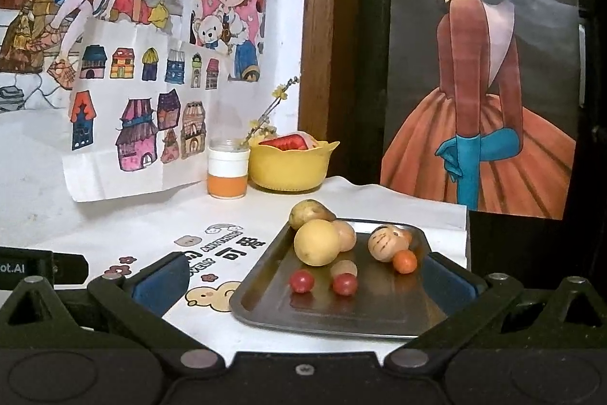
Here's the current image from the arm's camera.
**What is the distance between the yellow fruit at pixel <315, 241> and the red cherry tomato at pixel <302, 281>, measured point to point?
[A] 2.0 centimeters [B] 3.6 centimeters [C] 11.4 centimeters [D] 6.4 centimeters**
[D]

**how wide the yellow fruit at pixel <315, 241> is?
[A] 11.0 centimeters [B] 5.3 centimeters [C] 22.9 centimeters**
[B]

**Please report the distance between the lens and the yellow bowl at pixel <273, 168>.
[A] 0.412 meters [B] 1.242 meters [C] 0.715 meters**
[C]

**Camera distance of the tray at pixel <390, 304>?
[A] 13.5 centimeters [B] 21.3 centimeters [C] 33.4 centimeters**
[C]

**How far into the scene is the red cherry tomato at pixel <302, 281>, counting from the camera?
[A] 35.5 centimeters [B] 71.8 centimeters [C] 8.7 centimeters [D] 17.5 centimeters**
[A]

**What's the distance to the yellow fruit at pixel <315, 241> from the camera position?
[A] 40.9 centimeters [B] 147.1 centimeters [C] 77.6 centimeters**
[A]

